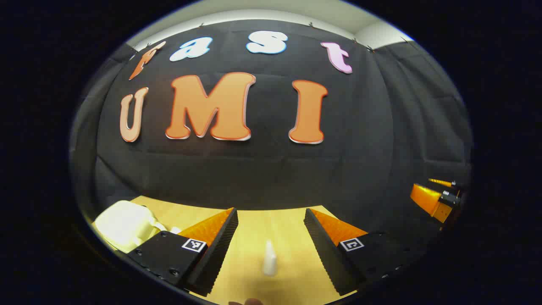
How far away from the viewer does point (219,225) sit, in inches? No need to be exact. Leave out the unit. 4
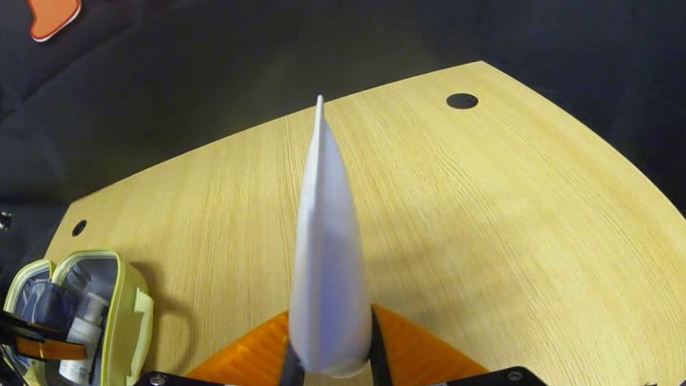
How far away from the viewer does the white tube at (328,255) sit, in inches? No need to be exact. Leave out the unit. 4
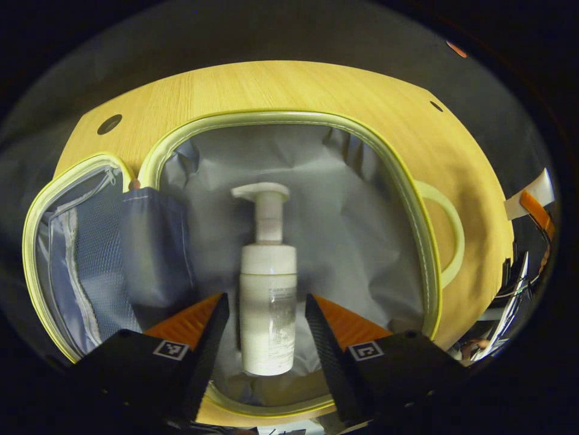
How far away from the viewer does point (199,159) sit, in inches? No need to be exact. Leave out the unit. 7
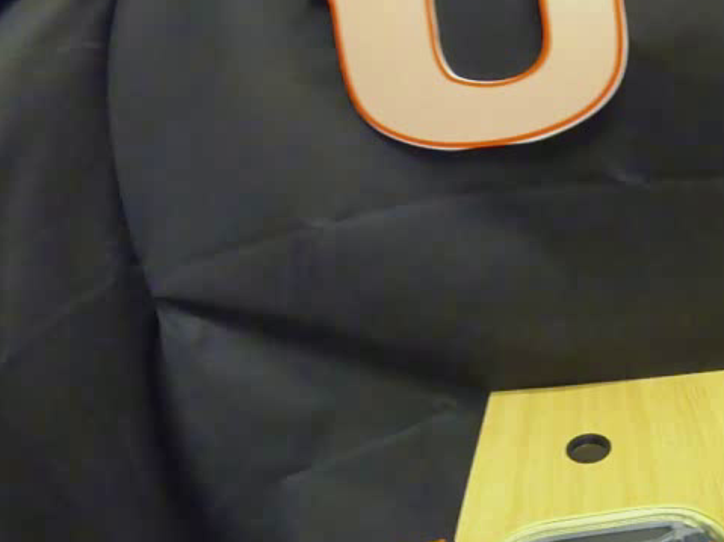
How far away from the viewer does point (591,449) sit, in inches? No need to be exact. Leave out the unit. 20
